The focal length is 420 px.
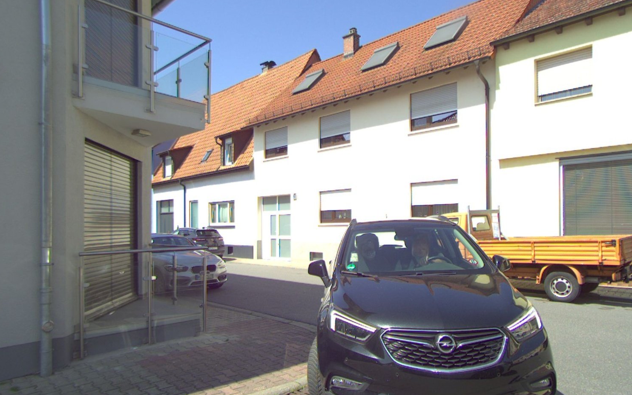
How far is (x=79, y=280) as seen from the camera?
188 inches

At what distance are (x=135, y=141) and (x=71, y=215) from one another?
7.86ft

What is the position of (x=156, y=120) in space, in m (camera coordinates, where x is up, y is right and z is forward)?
(0.98, -2.11, 5.52)

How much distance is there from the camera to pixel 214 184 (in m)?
23.0

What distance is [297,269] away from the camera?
1445cm

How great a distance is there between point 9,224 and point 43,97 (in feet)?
4.34

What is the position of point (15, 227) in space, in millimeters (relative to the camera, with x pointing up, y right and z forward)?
(-288, -3067, 4149)

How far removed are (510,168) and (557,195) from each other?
1413 millimetres

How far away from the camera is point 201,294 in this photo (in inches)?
373

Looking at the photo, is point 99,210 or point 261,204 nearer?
point 99,210

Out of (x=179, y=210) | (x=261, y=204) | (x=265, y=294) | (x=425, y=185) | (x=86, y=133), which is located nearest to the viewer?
(x=86, y=133)

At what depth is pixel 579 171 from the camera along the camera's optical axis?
37.4 ft

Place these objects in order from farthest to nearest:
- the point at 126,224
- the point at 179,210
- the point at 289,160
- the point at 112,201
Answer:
the point at 179,210, the point at 289,160, the point at 126,224, the point at 112,201

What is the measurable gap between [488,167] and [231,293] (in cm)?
841

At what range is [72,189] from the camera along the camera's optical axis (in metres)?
4.75

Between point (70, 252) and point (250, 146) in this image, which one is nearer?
point (70, 252)

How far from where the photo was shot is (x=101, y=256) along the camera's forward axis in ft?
19.3

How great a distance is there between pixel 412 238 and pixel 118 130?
4.46m

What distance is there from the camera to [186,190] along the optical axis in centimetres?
2507

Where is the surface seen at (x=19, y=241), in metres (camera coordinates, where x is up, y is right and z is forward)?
(-0.44, -3.05, 4.17)

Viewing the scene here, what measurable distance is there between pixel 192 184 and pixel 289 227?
348 inches

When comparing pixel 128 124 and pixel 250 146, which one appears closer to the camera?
pixel 128 124

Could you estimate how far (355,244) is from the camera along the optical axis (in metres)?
5.25
